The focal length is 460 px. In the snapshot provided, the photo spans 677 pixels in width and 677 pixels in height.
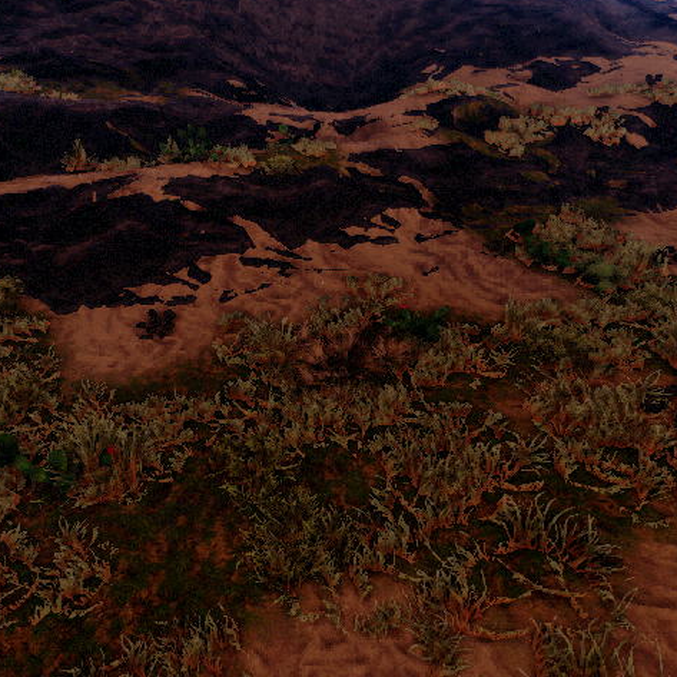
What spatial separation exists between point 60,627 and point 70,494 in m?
0.98

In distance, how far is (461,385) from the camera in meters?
4.03

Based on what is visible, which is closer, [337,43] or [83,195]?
[83,195]

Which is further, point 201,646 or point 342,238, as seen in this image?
point 342,238

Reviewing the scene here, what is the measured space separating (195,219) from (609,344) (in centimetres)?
505

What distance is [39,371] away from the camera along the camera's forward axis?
420 cm

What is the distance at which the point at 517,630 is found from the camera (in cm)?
202

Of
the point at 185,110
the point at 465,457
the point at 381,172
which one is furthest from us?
the point at 185,110

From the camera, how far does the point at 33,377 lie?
13.1ft

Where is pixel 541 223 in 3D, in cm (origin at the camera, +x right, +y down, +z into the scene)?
(297, -170, 702)

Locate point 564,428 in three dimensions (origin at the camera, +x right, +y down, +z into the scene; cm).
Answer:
(160, 64, 344)

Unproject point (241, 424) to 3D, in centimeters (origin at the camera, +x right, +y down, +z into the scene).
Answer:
(-78, 67, 357)

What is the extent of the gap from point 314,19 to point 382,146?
8673 millimetres

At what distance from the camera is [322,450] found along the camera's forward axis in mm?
3303

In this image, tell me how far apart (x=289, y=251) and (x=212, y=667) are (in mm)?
4882

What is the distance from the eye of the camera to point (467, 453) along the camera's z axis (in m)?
3.16

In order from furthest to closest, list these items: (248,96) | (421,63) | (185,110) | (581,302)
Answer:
(421,63), (248,96), (185,110), (581,302)

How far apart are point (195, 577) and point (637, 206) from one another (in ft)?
30.4

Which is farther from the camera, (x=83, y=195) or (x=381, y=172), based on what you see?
(x=381, y=172)

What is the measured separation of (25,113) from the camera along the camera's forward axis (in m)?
7.44

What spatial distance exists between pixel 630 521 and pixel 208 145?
724 cm

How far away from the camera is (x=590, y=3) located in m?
15.5

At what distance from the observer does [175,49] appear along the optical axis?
35.0 ft
